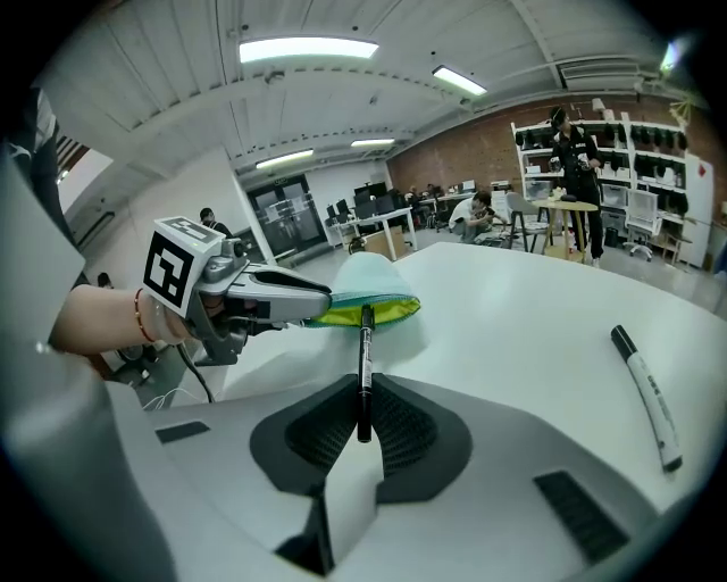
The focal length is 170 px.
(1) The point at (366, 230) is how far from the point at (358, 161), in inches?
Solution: 122.2 inches.
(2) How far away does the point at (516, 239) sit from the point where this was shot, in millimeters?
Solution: 2196 millimeters.
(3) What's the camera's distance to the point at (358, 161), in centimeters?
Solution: 490.9 centimeters.
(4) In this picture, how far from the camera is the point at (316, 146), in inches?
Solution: 123.0 inches.
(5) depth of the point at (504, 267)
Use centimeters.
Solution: 26.9 centimeters.
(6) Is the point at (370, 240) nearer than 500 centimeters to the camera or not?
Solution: Yes.
